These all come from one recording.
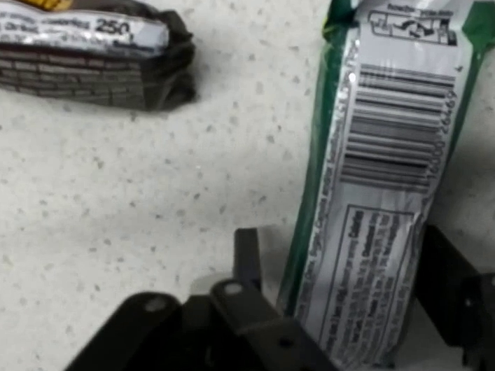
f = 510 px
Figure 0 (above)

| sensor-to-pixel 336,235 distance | 14.6 cm |
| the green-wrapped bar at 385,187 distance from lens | 14.1 cm |
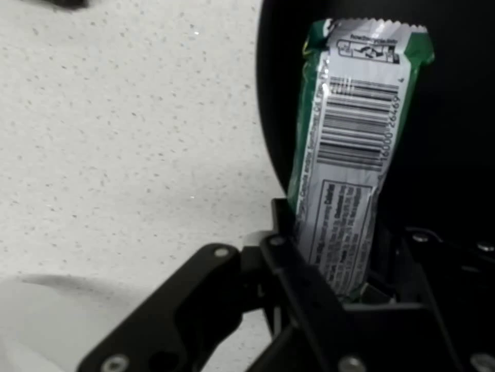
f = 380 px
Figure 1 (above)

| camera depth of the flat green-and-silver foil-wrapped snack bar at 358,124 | 13.8 cm |
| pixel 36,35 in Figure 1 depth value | 24.7 cm |
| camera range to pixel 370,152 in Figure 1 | 14.1 cm |
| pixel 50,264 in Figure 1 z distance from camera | 30.7 cm |
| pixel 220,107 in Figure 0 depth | 16.4 cm |
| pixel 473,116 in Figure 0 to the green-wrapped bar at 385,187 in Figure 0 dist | 4.3 cm |
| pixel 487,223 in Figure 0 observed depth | 16.8 cm |
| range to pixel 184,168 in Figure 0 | 17.0 cm |
